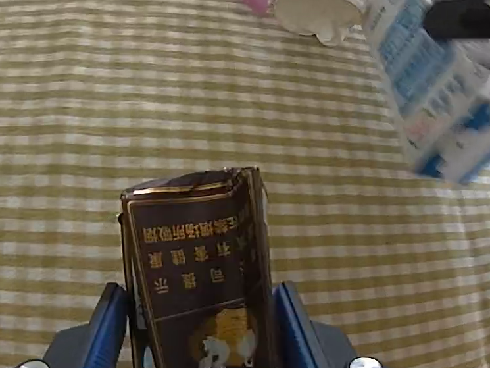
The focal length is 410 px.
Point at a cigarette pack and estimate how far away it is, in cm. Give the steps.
Pixel: (202, 291)
Edges: (129, 328), (273, 313)
Size in the image = √((273 − 129)² + (328 − 313)²) = 145 px
Physical size ≈ 3.9 cm
Depth = focal length × physical size ÷ size in the image = 410 × 3.9 ÷ 145 = 11.0 cm
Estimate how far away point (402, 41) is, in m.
0.17
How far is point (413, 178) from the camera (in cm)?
19.9
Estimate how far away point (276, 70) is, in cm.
21.2
